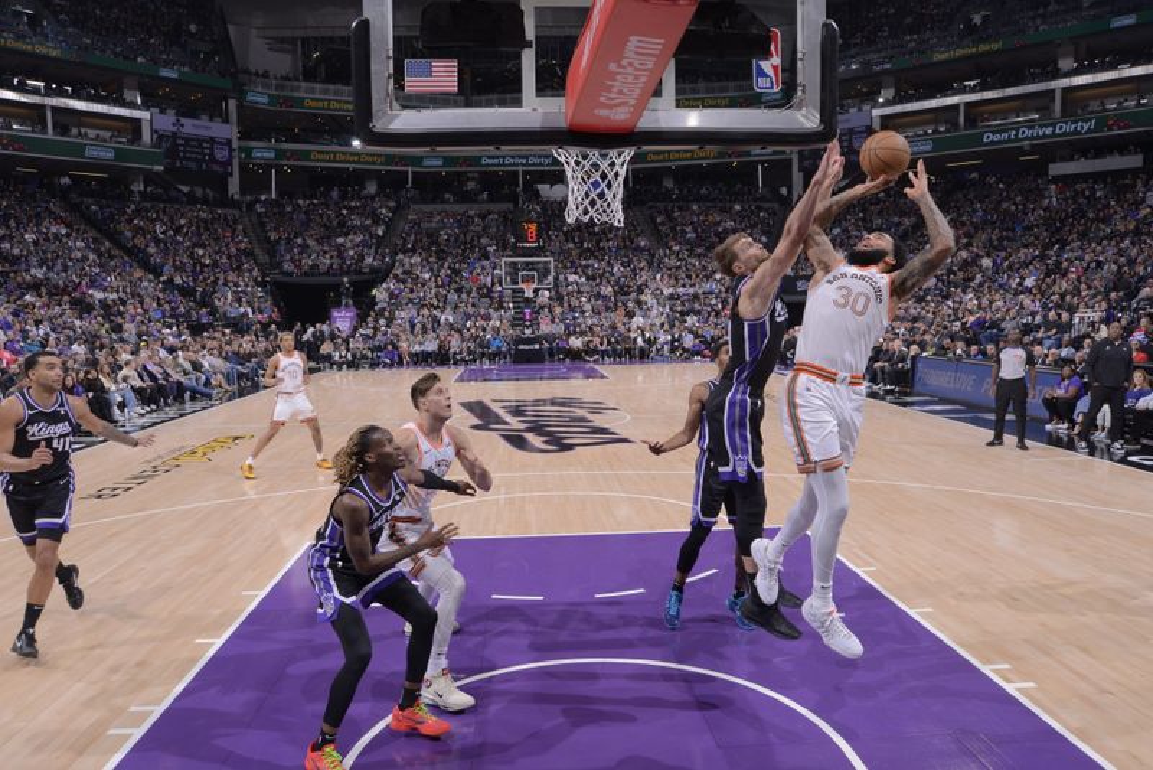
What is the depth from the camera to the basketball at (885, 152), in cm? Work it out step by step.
Opposite edges: (859, 155), (911, 155)
Physical size across the view ≈ 27.1 cm
Size in pixels = 911 − 859 = 52 px
Focal length ≈ 840 px
Depth = focal length × physical size / size in pixels = 840 × 27.1 / 52 = 437.8 cm
